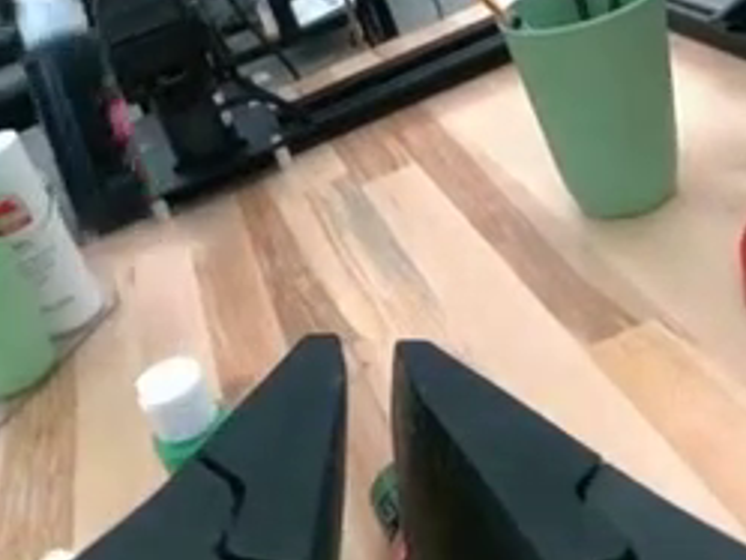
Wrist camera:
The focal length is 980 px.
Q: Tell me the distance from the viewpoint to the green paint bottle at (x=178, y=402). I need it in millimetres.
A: I'd estimate 377 mm.
